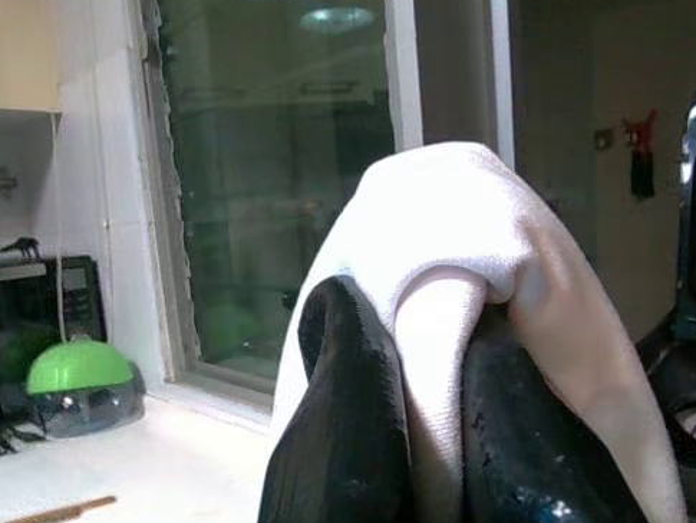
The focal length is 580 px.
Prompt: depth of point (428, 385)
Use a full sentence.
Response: The z-distance from the camera to point (428, 385) is 7.1 centimetres.

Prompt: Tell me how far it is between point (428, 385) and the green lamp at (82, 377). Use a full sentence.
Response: Point (428, 385) and the green lamp at (82, 377) are 105.6 centimetres apart.

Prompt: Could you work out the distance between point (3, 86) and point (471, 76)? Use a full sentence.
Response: The distance separating point (3, 86) and point (471, 76) is roughly 104.9 centimetres.

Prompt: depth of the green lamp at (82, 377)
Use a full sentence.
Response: The camera is separated from the green lamp at (82, 377) by 100.1 centimetres.

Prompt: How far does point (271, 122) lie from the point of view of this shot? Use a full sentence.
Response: Seen from the camera, point (271, 122) lies at a depth of 88.8 centimetres.

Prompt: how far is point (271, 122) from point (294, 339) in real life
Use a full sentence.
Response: Taking depth into account, point (294, 339) and point (271, 122) are 81.2 centimetres apart.

